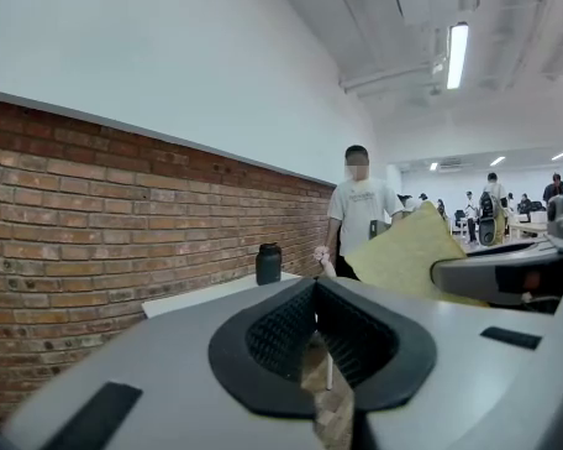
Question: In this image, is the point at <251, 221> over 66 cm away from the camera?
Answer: yes

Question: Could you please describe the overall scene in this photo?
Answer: The view looks past a grey and black gripper into a large, bright room with a brick and white wall on the left. A person in a white T-shirt stands near the wall, next to a yellowish sheet of material and a white surface with a dark container on it. More people can be seen in the background on the right, under ceiling lights.

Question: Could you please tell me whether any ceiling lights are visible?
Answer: Yes, there are lights on the ceiling.

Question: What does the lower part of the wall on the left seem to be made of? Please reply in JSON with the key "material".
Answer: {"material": "brick"}

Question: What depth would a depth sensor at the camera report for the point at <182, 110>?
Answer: 64.5 cm

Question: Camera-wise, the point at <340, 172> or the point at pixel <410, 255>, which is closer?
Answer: the point at pixel <410, 255>

